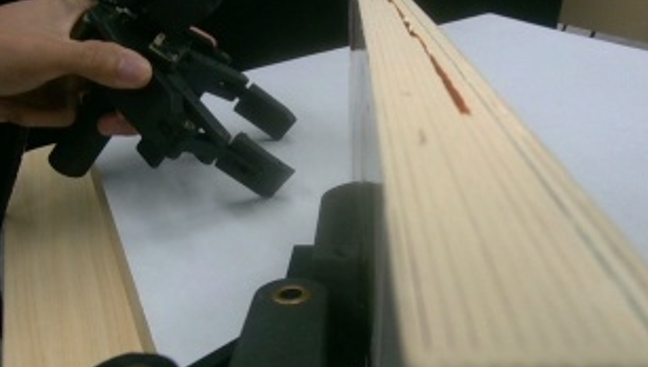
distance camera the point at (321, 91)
It's 41.1 centimetres away.
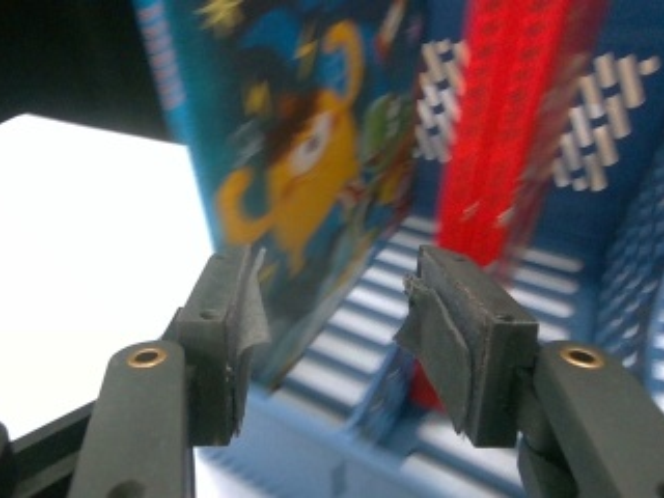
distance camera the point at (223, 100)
It's 15.2 centimetres away.
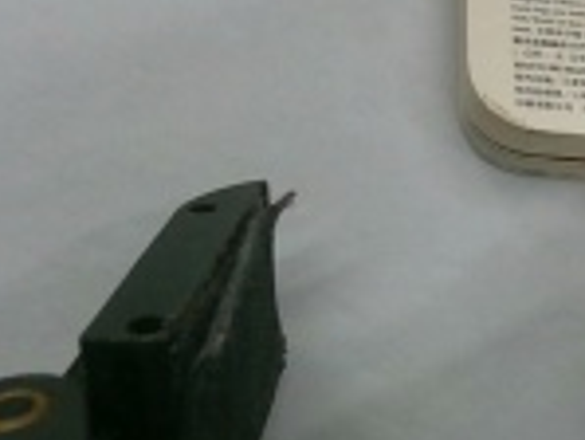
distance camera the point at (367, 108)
It's 12.8 centimetres away.
